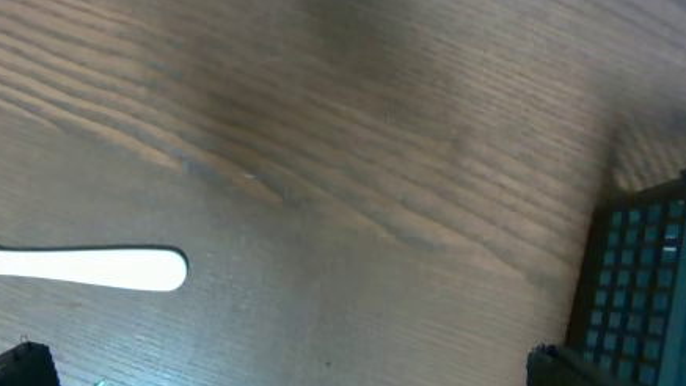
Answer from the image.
Seen from the camera, point [197, 93] lies at a depth of 11.8 inches.
Point [622, 162] and point [107, 72] are 13.2 inches apart.
From the lens, point [432, 231] is about 12.7 inches away.
